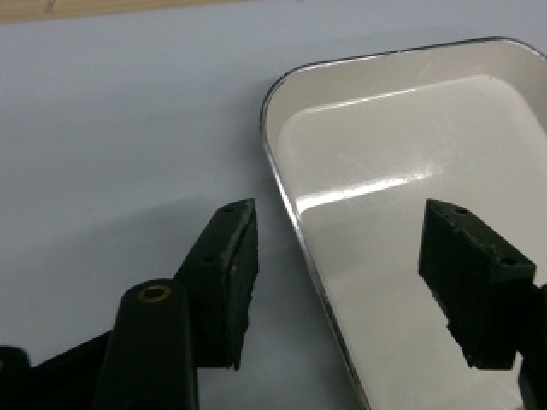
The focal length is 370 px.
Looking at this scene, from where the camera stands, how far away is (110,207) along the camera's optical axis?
13.7cm

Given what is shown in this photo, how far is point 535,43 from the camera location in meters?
0.203

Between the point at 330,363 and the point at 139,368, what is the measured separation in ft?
0.302

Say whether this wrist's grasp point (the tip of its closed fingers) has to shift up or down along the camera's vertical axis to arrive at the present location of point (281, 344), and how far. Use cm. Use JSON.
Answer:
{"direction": "down", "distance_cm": 4.1}

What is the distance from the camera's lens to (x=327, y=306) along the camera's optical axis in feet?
0.404

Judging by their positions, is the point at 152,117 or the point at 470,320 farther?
the point at 152,117

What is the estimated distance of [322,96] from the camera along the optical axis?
16.2 centimetres

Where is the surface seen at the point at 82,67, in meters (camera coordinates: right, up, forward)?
(-0.076, 0.055, 0.155)

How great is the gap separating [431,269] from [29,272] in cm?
12.4

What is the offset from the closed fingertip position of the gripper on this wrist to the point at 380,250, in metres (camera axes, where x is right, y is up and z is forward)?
(0.023, -0.011, 0.033)

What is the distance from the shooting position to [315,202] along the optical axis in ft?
0.487

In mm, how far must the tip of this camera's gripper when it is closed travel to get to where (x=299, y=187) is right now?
42

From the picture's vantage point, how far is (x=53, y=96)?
0.149 metres

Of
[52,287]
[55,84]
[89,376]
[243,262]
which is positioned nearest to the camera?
[89,376]

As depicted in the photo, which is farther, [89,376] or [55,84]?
[55,84]

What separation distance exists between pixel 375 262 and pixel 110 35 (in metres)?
0.145

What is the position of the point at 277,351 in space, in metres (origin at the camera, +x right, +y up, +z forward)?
(0.002, -0.050, 0.127)

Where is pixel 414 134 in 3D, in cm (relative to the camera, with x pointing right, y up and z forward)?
(6.6, 3.3, 16.7)

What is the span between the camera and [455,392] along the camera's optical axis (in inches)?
5.11

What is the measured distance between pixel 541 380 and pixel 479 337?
0.55 inches

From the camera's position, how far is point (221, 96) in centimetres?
15.9

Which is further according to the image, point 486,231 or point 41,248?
point 41,248

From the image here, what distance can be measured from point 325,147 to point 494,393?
0.116 meters

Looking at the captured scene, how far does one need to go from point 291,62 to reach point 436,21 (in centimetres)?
9.3

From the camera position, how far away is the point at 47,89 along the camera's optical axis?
150mm

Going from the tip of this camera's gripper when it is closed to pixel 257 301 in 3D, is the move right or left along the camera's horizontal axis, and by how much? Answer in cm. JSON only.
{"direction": "left", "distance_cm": 2.6}

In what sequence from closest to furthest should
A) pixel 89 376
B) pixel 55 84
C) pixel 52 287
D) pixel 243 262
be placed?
1. pixel 89 376
2. pixel 243 262
3. pixel 52 287
4. pixel 55 84
